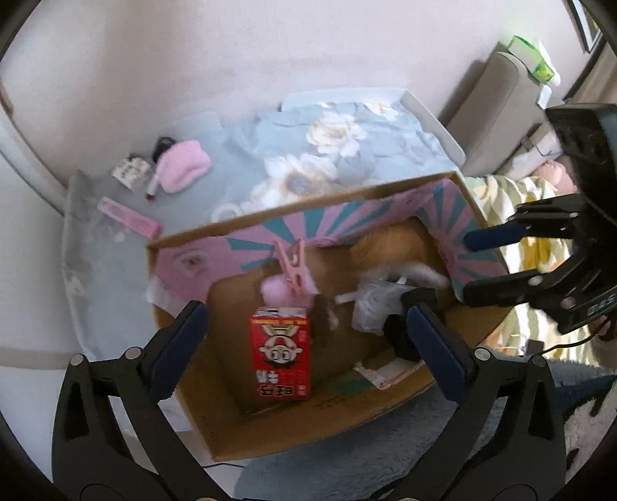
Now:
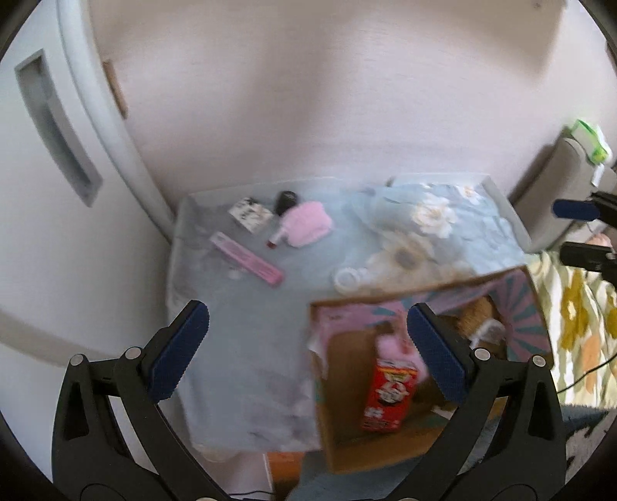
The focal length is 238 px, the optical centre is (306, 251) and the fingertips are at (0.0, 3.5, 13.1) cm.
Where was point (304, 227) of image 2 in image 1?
[176, 168]
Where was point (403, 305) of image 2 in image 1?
[273, 232]
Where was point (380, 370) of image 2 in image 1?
[256, 322]
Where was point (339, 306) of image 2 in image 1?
[183, 244]
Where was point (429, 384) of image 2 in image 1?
[341, 334]
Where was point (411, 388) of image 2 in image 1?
[304, 343]
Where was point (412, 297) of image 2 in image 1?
[284, 220]
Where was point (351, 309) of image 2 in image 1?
[200, 246]
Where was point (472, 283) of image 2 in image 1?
[375, 195]
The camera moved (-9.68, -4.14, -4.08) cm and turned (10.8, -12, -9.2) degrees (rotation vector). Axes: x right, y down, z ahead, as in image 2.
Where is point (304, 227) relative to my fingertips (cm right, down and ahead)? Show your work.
In image 1: (176, 168)
Lens distortion: too large to triangulate
Estimated depth ≈ 37.8 cm
Right of the camera = (x - centre x) × depth / focal length = (304 - 306) × 37.8 / 238 = -0.3 cm
Down from the camera = (y - centre y) × depth / focal length = (227 - 251) × 37.8 / 238 = -3.8 cm
Offset = (right, down, depth) - fingertips = (-0.3, -3.8, 37.8) - (0.0, 3.5, 13.1) = (-0.3, -7.3, 24.7) cm
Between the fingers? no
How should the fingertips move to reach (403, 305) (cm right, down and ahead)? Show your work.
In image 1: (273, 232)
Lens distortion: too large to triangulate
Estimated depth ≈ 26.0 cm
Right of the camera ≈ 11.4 cm
Down from the camera ≈ 6.4 cm
Offset = (right, down, depth) - fingertips = (11.4, 6.4, 26.0) - (0.0, 3.5, 13.1) = (11.4, 2.9, 12.9) cm
Between the fingers? no
